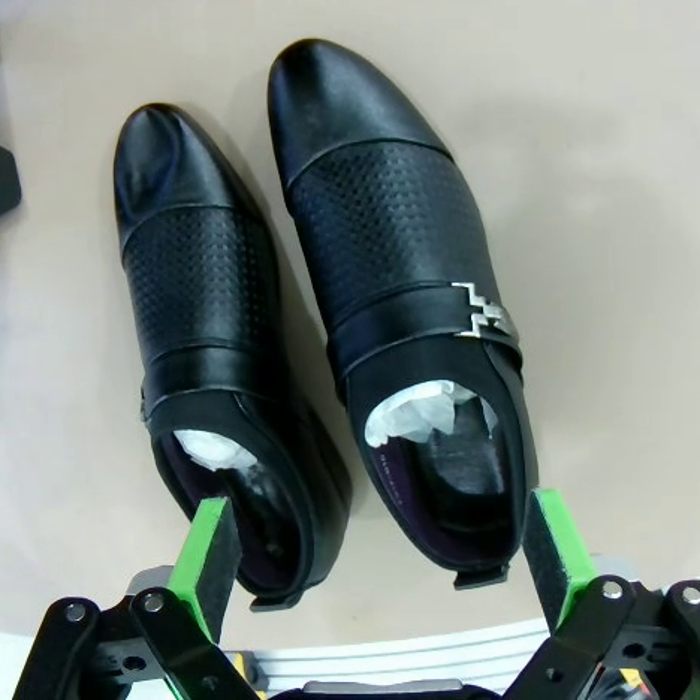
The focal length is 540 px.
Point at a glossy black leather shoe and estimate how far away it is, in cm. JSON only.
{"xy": [232, 430], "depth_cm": 22.9}
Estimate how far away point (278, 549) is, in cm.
27.1
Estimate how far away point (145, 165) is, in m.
0.258
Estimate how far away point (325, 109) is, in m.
0.238
